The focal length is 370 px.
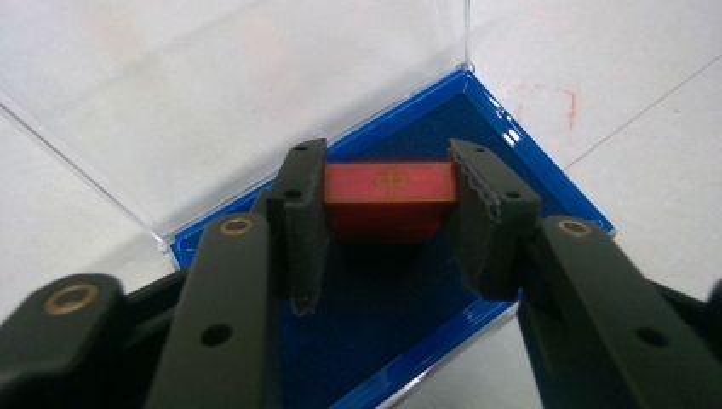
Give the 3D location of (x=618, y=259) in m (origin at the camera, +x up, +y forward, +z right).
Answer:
(-0.010, 0.066, 0.046)

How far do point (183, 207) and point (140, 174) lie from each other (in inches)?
0.99

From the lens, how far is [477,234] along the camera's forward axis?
0.275 feet

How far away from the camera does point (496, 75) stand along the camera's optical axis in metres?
0.169

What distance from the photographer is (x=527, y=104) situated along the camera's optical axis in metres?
0.164

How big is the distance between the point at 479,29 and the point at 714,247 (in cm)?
13.3

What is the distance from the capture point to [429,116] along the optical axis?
14.6cm

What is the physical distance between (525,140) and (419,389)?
0.098 metres

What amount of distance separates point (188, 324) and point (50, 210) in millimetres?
143

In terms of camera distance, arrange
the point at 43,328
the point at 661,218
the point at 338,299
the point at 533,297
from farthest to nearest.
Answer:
1. the point at 661,218
2. the point at 338,299
3. the point at 533,297
4. the point at 43,328

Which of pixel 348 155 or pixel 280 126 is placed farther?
pixel 280 126

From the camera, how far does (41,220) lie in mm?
150

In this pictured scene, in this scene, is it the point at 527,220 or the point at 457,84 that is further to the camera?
the point at 457,84

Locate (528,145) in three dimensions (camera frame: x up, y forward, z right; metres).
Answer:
(0.022, 0.139, 0.063)

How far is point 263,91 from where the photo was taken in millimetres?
169

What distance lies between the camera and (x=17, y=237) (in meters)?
0.147

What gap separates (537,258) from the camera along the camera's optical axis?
0.240 feet

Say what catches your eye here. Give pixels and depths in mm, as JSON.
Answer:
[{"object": "thin hinged lid", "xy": [212, 94], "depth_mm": 168}, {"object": "case", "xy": [443, 128], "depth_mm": 145}, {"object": "small red block", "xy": [389, 200], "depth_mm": 94}]
